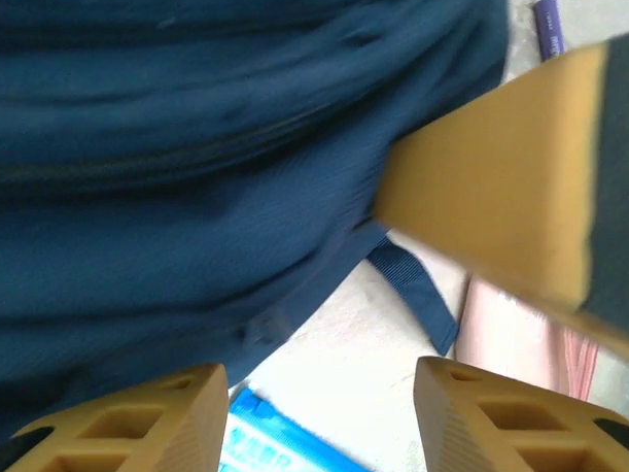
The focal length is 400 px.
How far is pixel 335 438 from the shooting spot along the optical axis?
224 mm

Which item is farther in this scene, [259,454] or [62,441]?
[259,454]

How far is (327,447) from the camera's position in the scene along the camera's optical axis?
0.218 meters

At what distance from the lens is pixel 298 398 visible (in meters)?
0.217

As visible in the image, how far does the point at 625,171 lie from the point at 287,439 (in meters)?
0.203

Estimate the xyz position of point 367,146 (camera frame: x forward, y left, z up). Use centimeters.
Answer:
(8.8, -1.2, 2.0)

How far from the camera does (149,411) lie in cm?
7.2

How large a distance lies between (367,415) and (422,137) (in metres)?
0.199

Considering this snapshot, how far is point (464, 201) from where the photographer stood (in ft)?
0.215

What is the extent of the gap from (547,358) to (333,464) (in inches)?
7.09

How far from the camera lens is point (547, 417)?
67 mm

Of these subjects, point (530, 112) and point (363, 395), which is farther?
point (363, 395)

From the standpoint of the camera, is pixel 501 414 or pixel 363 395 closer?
pixel 501 414

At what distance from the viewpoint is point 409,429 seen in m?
0.247

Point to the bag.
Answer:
(195,141)

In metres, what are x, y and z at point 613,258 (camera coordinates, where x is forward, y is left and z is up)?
(0.049, -0.037, -0.003)

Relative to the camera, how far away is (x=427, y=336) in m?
0.258

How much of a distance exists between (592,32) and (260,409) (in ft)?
1.458
